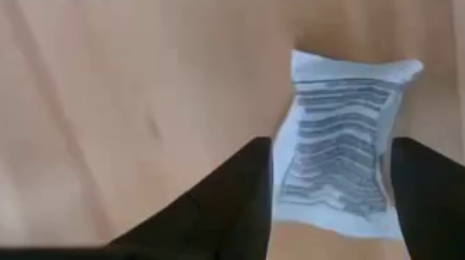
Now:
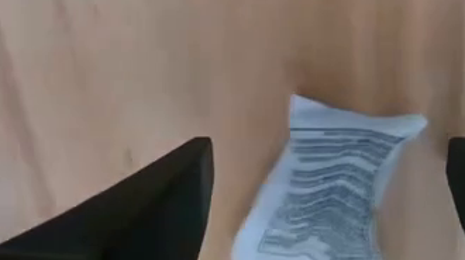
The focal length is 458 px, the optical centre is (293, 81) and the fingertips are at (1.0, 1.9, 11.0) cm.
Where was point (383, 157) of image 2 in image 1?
[384, 103]
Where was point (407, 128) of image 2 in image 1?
[404, 73]
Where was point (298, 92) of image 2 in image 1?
[297, 46]
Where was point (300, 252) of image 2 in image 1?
[318, 200]
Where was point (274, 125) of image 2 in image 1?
[279, 79]
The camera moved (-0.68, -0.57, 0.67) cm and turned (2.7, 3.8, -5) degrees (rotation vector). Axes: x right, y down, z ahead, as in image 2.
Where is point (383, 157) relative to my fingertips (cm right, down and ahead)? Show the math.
Same point in image 1: (384, 103)
Lens distortion: small
With the camera's turn undone = (384, 103) rotated by (-2.7, -3.8, 5) degrees = (350, 131)
Shift in x = 350 - 383 = -33 px
Pixels from centre = 350 - 293 = 57 px
Depth = (focal length · move right - pixels from centre · move ahead) / shift = (458 · (-0.68) - 57 · 0.67) / (-33) = (-311.44 - 38.19) / (-33) = -349.63 / (-33) = 10.6 cm
Right of the camera = (x - centre x) · depth / focal length = (383 - 293) · 10.6 / 458 = 2.1 cm
Down from the camera = (y - centre y) · depth / focal length = (157 - 81) · 10.6 / 458 = 1.8 cm
Offset = (right, down, depth) - fingertips = (2.1, 1.8, 10.6) - (1.0, 1.9, 11.0) = (1.1, -0.1, -0.4) cm
Would closing now pinch that exact spot? yes
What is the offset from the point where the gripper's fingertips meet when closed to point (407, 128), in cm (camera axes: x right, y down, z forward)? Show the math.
Same point in image 1: (404, 73)
Lens distortion: small
With the camera's turn undone = (404, 73) rotated by (-2.7, -3.8, 5) degrees = (372, 103)
Shift in x = 372 - 407 = -35 px
Pixels from centre = 372 - 293 = 79 px
Depth = (focal length · move right - pixels from centre · move ahead) / shift = (458 · (-0.68) - 79 · 0.67) / (-35) = (-311.44 - 52.93) / (-35) = -364.37 / (-35) = 10.4 cm
Right of the camera = (x - centre x) · depth / focal length = (407 - 293) · 10.4 / 458 = 2.6 cm
Down from the camera = (y - centre y) · depth / focal length = (128 - 81) · 10.4 / 458 = 1.1 cm
Offset = (right, down, depth) - fingertips = (2.6, 1.1, 10.4) - (1.0, 1.9, 11.0) = (1.6, -0.8, -0.6) cm
Would closing now pinch that exact spot? yes
